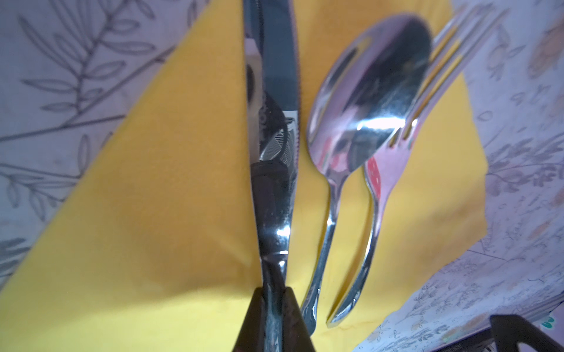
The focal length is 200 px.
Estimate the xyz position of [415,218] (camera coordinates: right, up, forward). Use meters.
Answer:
(0.077, -0.017, 0.106)

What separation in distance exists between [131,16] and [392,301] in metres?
0.200

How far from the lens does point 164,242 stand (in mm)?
70

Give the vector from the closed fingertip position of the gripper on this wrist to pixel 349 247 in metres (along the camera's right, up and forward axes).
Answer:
(0.040, 0.020, 0.007)

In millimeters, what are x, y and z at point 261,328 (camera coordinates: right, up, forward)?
(-4, -47, 69)

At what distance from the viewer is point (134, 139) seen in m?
0.052

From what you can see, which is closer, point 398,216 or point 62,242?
point 62,242

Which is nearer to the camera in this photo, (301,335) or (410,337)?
(301,335)

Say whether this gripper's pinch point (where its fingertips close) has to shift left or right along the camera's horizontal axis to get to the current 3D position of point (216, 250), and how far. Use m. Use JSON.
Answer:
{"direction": "left", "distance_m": 0.022}

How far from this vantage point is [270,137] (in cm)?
6.2

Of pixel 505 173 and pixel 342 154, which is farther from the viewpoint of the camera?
pixel 505 173

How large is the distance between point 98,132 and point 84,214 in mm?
24

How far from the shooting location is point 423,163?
89 mm

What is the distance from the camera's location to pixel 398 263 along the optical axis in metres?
0.125

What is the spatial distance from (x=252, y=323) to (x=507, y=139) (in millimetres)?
147

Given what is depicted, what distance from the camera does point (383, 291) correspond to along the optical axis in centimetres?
13.7

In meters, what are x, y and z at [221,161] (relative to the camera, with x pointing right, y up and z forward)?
(-0.017, 0.007, 0.062)

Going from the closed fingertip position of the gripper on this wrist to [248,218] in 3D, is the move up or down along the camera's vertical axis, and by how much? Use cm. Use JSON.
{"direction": "up", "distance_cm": 3.8}

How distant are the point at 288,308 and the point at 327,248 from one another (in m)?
0.033

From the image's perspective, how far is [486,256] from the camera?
0.547 ft

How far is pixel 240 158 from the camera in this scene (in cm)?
6.3

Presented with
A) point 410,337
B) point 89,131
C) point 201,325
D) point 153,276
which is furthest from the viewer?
point 410,337

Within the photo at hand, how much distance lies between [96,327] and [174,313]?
0.029 metres

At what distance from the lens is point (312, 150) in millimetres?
68

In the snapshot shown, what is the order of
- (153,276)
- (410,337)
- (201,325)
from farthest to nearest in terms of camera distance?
(410,337) → (201,325) → (153,276)

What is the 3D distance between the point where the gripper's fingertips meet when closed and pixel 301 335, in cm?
3.1

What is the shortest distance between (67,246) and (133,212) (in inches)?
0.90
